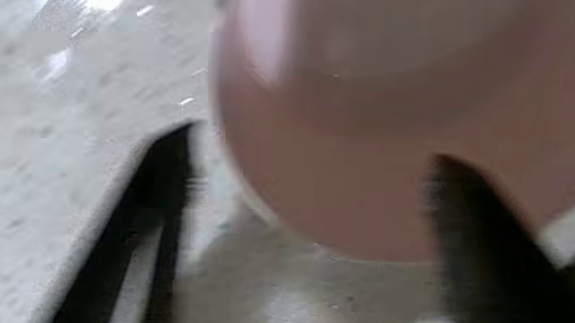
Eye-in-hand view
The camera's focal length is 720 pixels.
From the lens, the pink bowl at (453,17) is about 9 inches away.
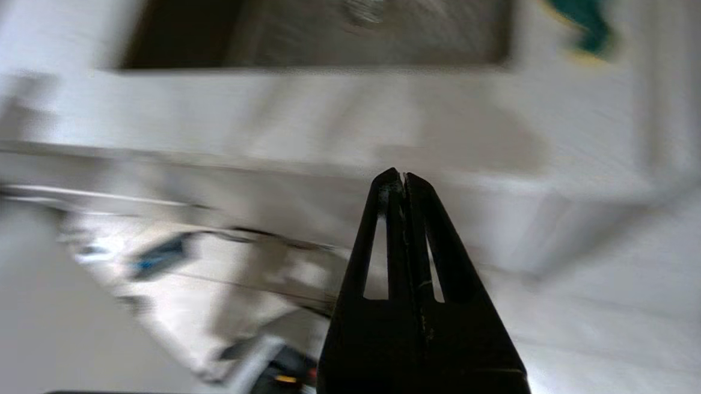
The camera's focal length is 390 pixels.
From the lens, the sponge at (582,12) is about 14 inches away.
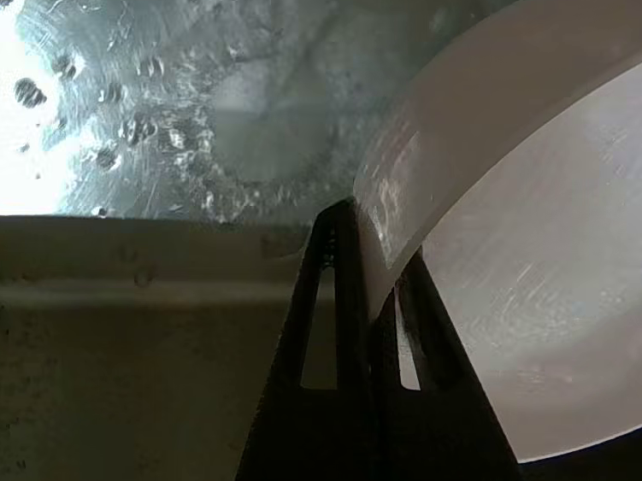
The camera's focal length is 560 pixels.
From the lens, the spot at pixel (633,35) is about 3 inches away.
